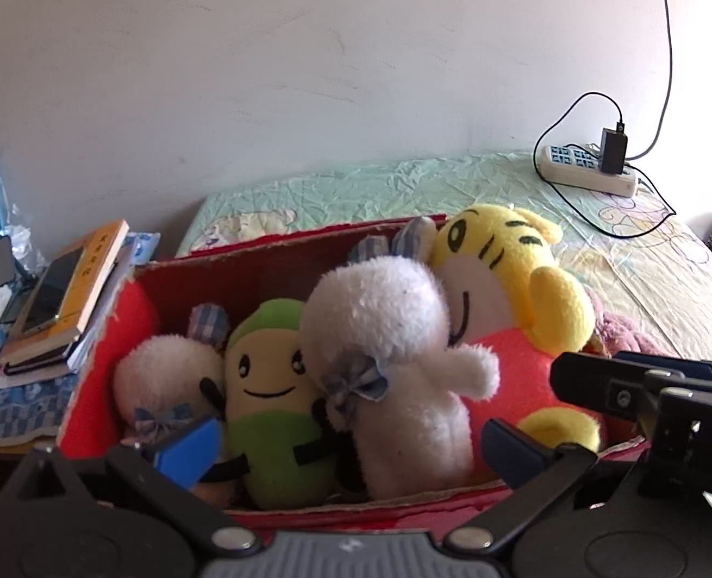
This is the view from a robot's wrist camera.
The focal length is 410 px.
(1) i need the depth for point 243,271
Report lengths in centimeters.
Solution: 28.6cm
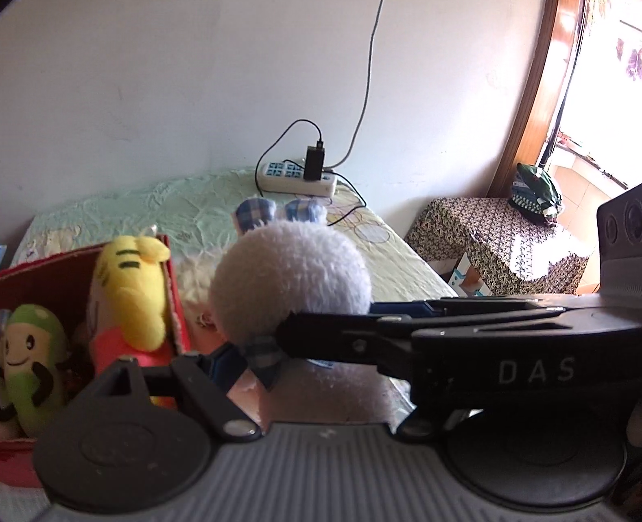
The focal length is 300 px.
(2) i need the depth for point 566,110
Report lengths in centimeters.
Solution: 106.0cm
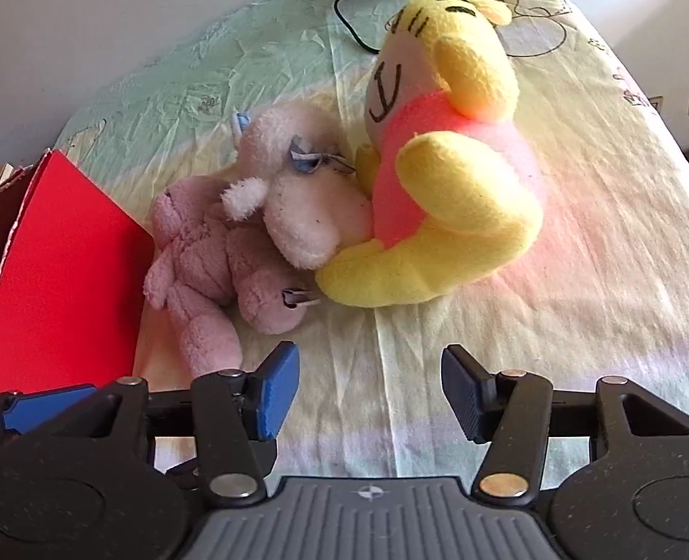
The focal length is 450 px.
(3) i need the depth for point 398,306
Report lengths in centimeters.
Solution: 25.4cm
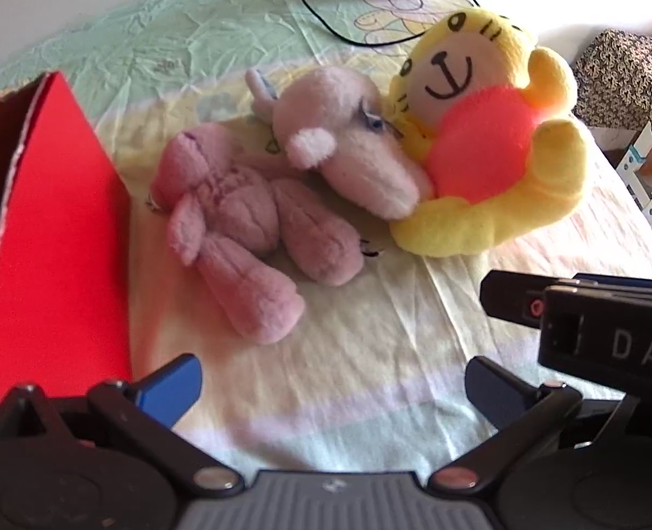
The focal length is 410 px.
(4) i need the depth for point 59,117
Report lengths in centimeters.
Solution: 18.3cm
